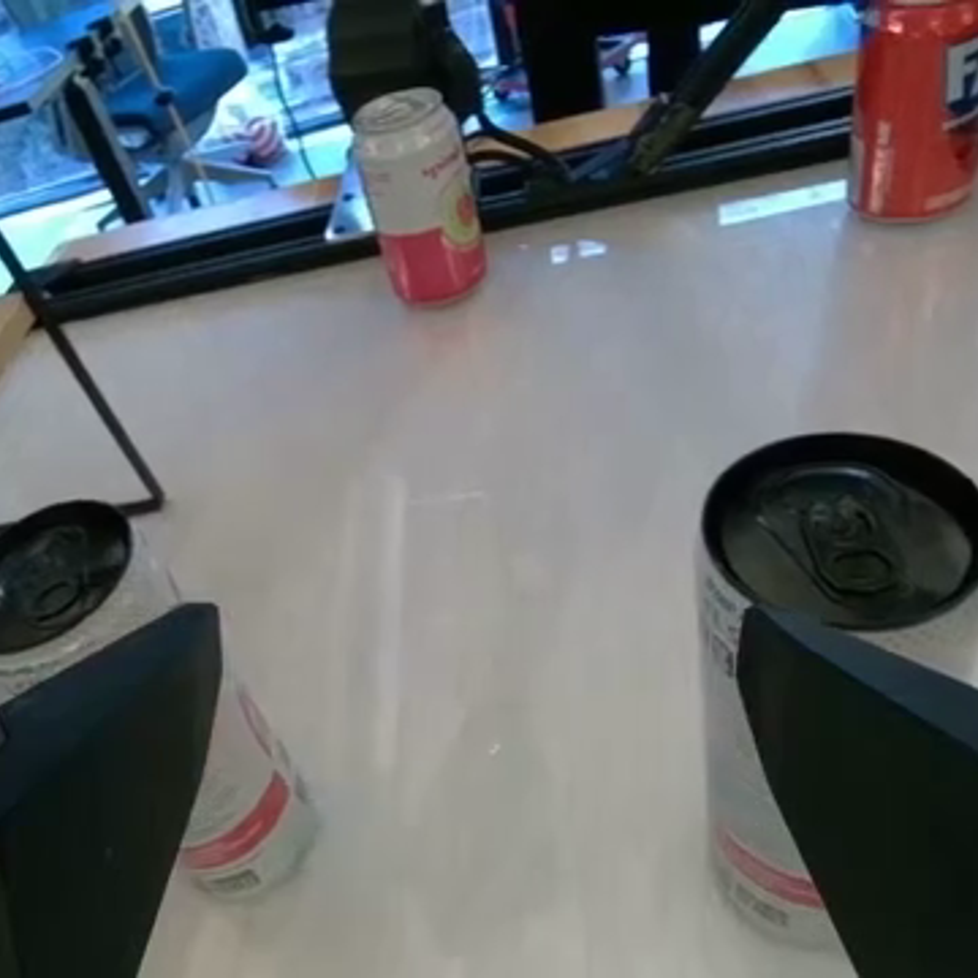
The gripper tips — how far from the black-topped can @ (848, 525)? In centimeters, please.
11.6 cm
